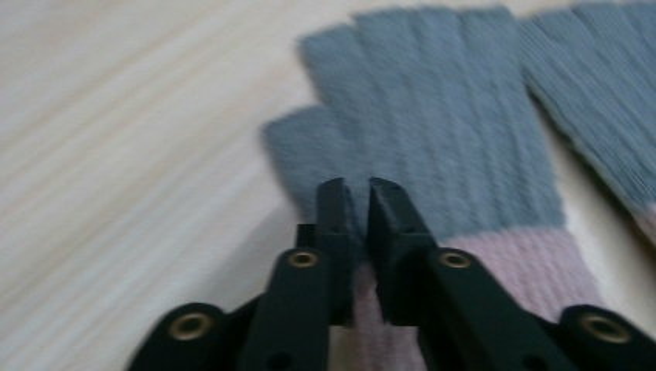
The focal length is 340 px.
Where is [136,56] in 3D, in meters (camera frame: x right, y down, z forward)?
(-0.085, -0.057, 0.148)

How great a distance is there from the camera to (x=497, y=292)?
0.200ft

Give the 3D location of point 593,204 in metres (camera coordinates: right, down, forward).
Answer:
(0.106, 0.008, 0.133)

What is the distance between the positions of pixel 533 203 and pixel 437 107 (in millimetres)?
50

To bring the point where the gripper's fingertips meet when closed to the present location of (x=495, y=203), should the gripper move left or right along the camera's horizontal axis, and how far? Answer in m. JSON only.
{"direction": "right", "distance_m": 0.047}

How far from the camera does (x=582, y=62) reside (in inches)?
5.96

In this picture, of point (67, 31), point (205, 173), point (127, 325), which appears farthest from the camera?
point (67, 31)

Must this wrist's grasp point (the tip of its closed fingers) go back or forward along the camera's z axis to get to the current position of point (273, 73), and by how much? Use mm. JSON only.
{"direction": "forward", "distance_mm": 34}

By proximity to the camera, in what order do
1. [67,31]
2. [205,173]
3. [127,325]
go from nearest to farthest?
[127,325] → [205,173] → [67,31]

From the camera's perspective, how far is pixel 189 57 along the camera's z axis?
0.15 m

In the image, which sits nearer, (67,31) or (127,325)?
(127,325)

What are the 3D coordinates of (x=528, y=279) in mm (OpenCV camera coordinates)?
(59, 27, 98)

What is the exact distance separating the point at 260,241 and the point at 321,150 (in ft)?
0.13

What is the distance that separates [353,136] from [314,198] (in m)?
0.03

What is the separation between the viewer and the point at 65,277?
0.11 metres

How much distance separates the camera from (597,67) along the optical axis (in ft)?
0.49

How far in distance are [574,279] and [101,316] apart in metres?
0.15

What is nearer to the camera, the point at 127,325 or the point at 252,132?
the point at 127,325

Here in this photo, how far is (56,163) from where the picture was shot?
128mm

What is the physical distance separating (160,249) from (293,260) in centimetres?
7.0

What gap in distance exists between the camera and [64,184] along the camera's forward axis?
0.12 metres

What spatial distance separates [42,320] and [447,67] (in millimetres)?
176

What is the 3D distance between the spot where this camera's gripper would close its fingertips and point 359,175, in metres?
0.01

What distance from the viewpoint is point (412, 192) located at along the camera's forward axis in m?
0.11

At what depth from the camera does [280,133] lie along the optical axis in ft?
0.44

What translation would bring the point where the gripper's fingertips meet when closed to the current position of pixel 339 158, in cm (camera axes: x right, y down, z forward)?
(-0.6, -1.7, 0.4)

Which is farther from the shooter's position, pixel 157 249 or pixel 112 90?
pixel 112 90
